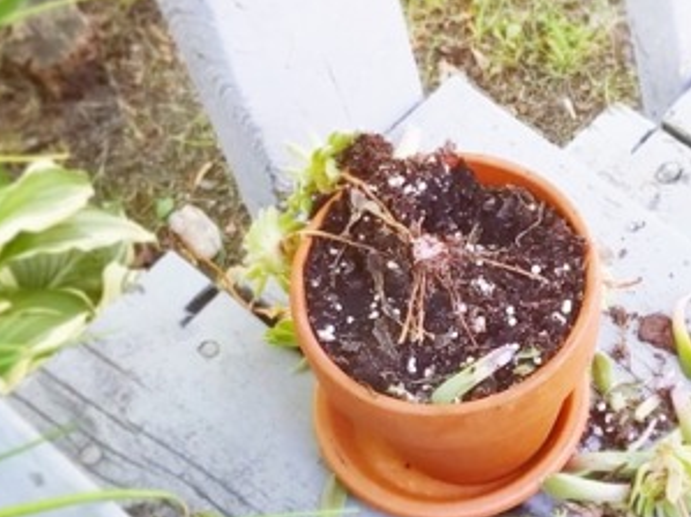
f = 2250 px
- d(the terracotta pot seen at (458, 432), the variegated hosta leaf seen at (5, 211)): 0.442 metres
- estimated width of the terracotta pot: 0.120 metres
- farther target (the clay saucer, the variegated hosta leaf seen at (5, 211)): the variegated hosta leaf
- width across the terracotta pot rim: 0.112 metres
